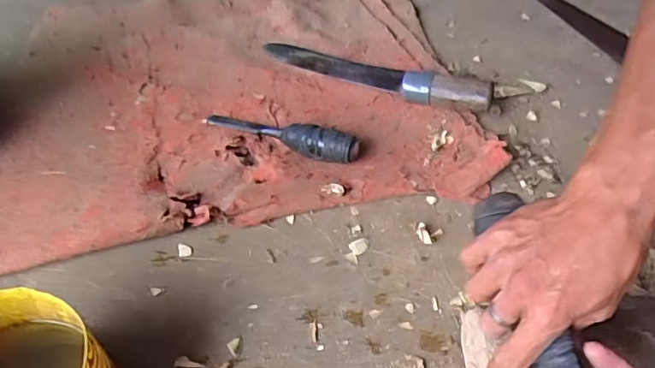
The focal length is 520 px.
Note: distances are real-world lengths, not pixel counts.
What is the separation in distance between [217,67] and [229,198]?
0.23 m

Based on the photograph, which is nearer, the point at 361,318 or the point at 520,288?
the point at 520,288

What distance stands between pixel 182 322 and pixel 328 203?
0.19m

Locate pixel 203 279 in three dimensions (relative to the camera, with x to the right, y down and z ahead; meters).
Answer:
(-0.123, 0.094, 0.515)

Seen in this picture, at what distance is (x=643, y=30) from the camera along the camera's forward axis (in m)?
0.31

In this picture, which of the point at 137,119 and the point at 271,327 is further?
the point at 137,119

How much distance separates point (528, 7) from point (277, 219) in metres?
0.53

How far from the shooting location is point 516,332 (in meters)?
0.33

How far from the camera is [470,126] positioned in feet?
2.01

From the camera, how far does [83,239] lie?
514 millimetres

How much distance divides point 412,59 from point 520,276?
450mm

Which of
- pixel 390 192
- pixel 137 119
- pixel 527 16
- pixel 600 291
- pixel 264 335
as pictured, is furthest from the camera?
pixel 527 16

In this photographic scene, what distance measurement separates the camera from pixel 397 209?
562mm

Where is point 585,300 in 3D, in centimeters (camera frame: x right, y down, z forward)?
(15.2, 6.9, 30.7)

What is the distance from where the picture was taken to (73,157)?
23.61 inches

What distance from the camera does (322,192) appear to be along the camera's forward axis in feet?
1.82

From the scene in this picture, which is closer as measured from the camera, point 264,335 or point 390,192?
point 264,335

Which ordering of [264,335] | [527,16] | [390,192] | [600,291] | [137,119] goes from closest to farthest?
[600,291]
[264,335]
[390,192]
[137,119]
[527,16]

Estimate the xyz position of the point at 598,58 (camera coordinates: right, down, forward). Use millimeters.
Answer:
(374, -173, 721)

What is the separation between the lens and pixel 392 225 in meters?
0.55

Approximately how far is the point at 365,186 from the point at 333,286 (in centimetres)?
11.9

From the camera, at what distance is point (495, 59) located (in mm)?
719

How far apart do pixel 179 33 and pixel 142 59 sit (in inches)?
2.97
